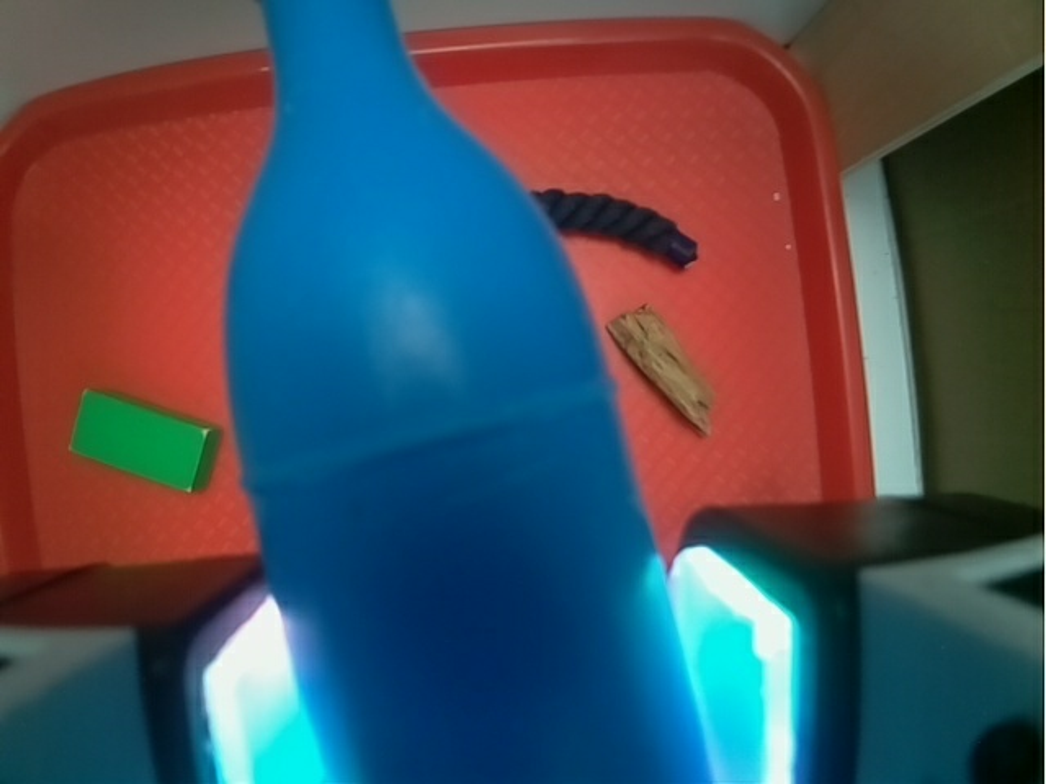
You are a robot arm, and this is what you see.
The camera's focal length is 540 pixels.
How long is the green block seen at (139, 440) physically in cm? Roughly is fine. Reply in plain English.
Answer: The true length of the green block seen at (139, 440), not its pixel size, is 6 cm.
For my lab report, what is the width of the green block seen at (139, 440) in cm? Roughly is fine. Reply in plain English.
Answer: The real width of the green block seen at (139, 440) is roughly 3 cm.
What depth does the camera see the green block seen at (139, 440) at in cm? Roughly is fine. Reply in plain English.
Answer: Seen from the camera, the green block seen at (139, 440) lies at a depth of 23 cm.
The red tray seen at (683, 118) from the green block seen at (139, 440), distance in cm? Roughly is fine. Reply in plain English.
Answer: The 3D distance between the red tray seen at (683, 118) and the green block seen at (139, 440) comes to 29 cm.
